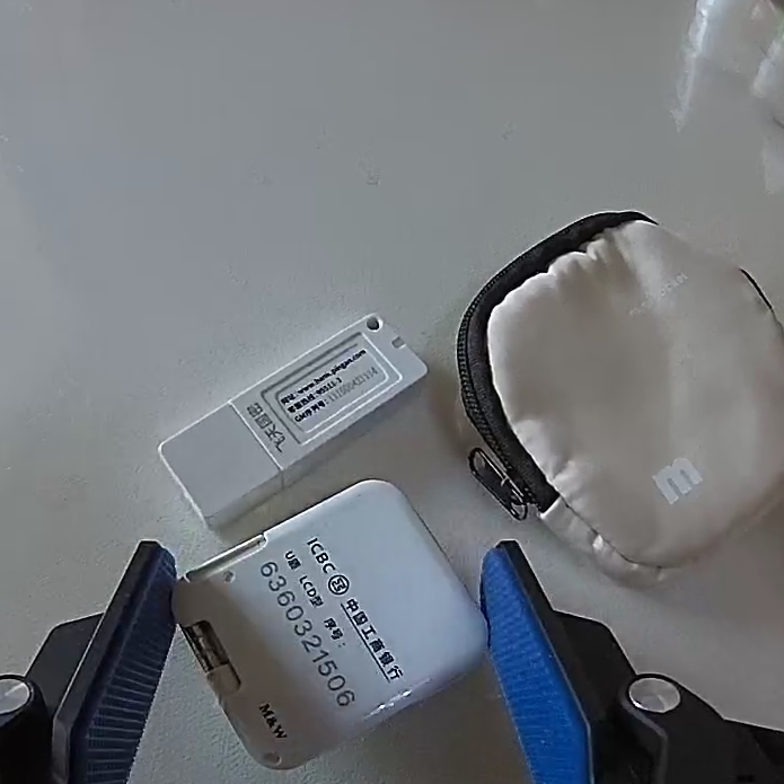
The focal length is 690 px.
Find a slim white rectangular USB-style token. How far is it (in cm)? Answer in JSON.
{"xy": [230, 459], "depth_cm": 13.7}
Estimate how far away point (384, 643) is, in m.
0.11
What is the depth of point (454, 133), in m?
0.20
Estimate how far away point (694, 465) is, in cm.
12.8
